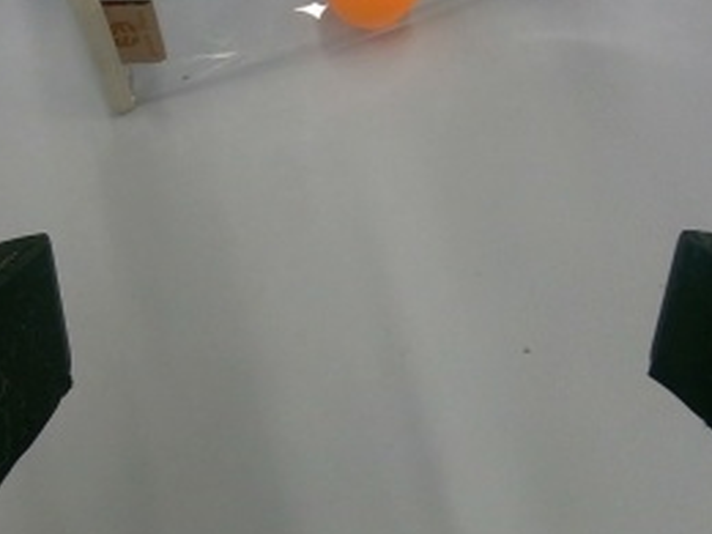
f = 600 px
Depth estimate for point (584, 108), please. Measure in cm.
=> ~25 centimeters
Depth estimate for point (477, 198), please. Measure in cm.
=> ~24 centimeters
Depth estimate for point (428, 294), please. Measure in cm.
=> ~24 centimeters
